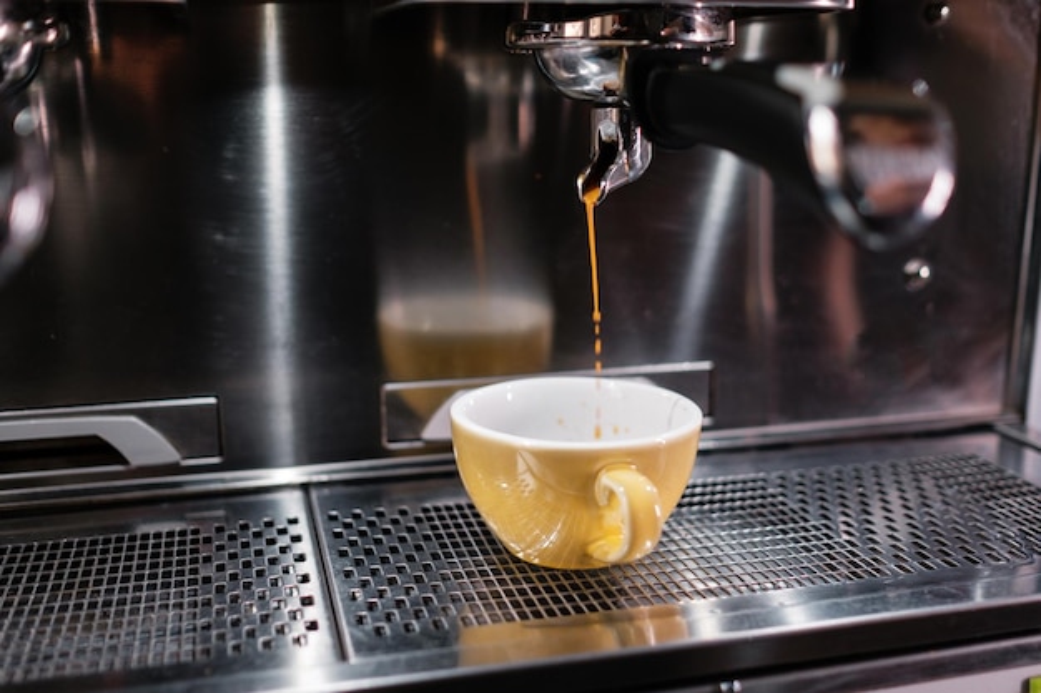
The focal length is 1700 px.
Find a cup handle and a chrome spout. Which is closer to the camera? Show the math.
Cup handle: pixel (626, 516), depth ≈ 56.9 cm
Chrome spout: pixel (612, 153), depth ≈ 62.6 cm
Compare the depths: 56.9 < 62.6
Closer: cup handle
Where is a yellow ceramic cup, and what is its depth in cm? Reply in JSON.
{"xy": [574, 464], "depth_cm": 58.1}
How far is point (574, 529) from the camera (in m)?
0.59
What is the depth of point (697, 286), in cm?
73.7
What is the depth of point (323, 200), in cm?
68.6
